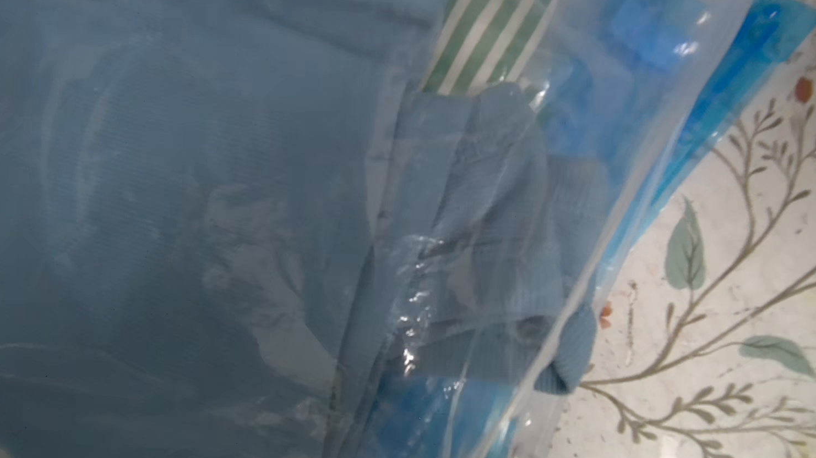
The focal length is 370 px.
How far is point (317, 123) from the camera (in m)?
0.124
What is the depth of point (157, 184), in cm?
12.9
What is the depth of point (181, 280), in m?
0.130
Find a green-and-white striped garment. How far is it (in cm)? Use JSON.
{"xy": [499, 11], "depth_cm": 12.7}
